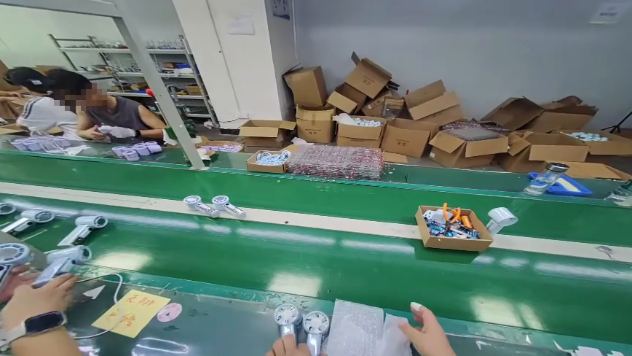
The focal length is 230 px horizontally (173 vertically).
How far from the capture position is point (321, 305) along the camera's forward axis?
20.67 inches

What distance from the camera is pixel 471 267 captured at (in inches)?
26.43

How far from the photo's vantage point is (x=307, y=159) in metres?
1.169

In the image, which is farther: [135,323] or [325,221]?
[325,221]

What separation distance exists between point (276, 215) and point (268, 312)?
44.5cm

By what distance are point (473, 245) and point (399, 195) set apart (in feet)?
1.767

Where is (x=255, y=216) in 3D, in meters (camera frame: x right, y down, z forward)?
(-0.229, 0.196, 0.870)

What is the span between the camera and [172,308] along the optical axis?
1.774ft

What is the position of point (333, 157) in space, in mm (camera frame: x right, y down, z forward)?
(89, -128, 1172)

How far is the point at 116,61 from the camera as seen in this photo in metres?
3.771

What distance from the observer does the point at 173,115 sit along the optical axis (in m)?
1.065

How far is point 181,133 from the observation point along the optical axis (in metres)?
1.126

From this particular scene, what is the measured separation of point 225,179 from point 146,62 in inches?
26.38

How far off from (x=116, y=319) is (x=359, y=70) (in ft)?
12.711

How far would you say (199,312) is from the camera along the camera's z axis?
0.530 meters

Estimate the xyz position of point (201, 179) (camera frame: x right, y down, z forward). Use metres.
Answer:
(-0.635, 0.023, 1.326)

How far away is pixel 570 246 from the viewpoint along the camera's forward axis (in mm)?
696

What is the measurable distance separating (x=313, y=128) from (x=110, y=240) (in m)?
2.859

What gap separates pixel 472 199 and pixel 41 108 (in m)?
3.061
